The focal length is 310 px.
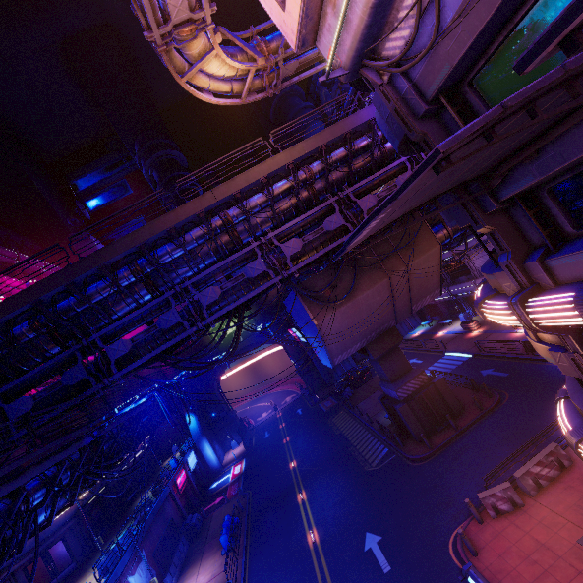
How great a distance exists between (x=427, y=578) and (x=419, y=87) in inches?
717

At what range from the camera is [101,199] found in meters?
60.5

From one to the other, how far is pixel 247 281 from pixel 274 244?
2.47 metres

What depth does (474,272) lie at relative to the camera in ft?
117

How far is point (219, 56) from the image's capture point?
582 inches

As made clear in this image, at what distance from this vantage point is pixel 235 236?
16660mm

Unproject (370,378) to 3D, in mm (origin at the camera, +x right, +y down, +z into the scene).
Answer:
(10249, 11312, 41832)

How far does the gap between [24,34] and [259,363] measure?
70.8m

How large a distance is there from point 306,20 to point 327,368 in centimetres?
4517

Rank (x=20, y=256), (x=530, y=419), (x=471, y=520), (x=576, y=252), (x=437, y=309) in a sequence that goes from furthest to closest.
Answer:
(x=437, y=309) → (x=20, y=256) → (x=530, y=419) → (x=471, y=520) → (x=576, y=252)

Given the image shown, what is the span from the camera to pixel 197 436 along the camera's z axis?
41729mm

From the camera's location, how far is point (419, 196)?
536 cm

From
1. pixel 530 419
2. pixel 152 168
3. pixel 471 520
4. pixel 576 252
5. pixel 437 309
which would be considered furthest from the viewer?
pixel 152 168

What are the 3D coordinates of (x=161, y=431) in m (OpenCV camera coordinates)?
(-19.04, 20.38, 45.80)

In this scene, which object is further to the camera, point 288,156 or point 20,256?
point 20,256

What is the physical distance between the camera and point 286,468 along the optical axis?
31.0 meters

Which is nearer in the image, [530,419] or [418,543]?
[418,543]

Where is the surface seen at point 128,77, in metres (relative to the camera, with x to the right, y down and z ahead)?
(-28.40, -37.25, 53.10)

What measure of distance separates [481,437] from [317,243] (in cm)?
1545

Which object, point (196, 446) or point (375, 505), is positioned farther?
point (196, 446)

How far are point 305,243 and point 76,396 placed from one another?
13.8m

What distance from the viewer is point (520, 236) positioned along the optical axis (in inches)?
316

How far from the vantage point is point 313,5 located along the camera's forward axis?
736 cm
